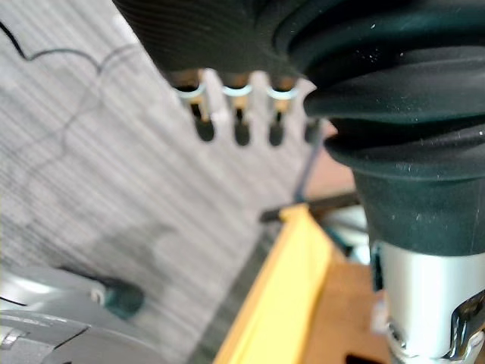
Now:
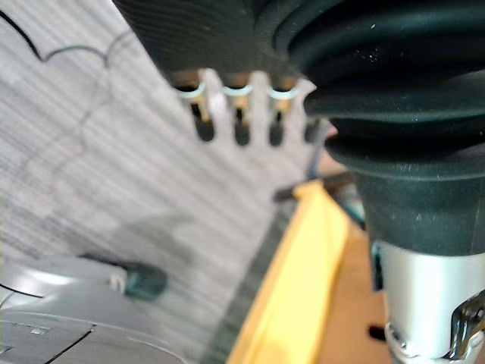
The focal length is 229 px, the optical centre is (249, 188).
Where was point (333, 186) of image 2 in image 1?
[319, 210]
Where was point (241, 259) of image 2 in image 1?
[223, 280]
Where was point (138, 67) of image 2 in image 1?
[136, 84]
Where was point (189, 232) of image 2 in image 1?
[172, 249]
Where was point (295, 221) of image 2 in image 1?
[279, 243]
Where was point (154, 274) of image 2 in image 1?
[131, 291]
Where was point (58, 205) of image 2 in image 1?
[39, 214]
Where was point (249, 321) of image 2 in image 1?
[226, 345]
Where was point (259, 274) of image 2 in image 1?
[240, 297]
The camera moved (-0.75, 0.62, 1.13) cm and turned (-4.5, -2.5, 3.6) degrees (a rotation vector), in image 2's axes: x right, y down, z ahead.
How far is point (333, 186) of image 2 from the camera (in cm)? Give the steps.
Match in image 1: (319, 210)
Lens distortion: small
With the camera's turn undone = (319, 210) rotated by (4.5, 2.5, -3.6) degrees = (330, 187)
Disparity in x = 330 - 333 = -3 px, too small to triangulate
Depth by eye ≈ 55.7 cm
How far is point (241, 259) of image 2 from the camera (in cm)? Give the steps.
Match in image 1: (223, 280)
Lens distortion: small
With the camera's turn undone = (223, 280) rotated by (4.5, 2.5, -3.6) degrees = (239, 261)
Disparity in x = 239 - 241 = -2 px, too small to triangulate
Depth by eye ≈ 65.8 cm
